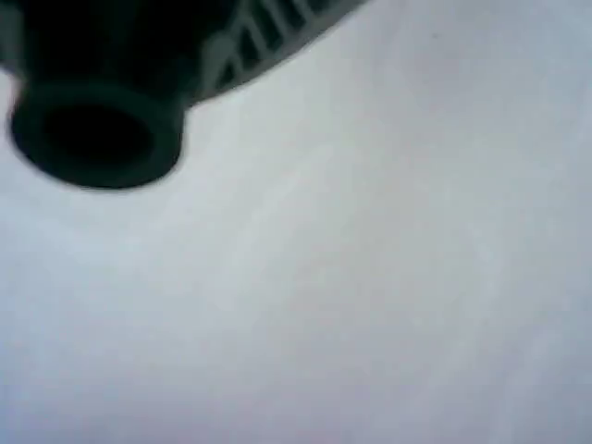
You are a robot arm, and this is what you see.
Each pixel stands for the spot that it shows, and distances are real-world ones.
What's the length of the vector from pixel (x=453, y=323) to pixel (x=293, y=293)? 9.2 cm.
Give an estimate of the distance between pixel (x=28, y=252) and pixel (x=511, y=138). 25.5 cm.
distance from pixel (x=534, y=397) to pixel (x=285, y=244)? 17.5 cm.
What's the distance from my viewpoint to pixel (x=534, y=397)? 24.8 cm.
What distance separates pixel (x=511, y=138) from the camera? 20.9 cm.
What's the depth to pixel (x=453, y=323)? 23.5 cm.
